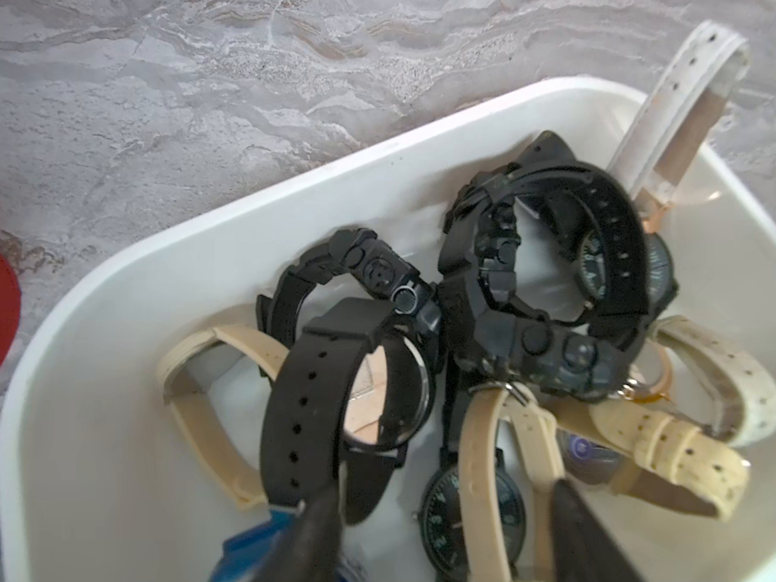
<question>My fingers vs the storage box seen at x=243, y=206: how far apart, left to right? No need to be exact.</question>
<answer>7 centimeters to the left</answer>
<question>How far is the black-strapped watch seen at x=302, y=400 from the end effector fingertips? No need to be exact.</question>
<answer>4 centimeters</answer>
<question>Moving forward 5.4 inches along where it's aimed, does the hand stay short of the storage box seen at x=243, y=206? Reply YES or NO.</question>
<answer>NO</answer>
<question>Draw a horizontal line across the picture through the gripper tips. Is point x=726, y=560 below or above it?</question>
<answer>below</answer>
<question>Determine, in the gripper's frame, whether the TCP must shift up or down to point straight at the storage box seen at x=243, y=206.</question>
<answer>up</answer>
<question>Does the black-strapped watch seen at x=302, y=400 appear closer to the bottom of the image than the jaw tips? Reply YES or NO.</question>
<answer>NO</answer>
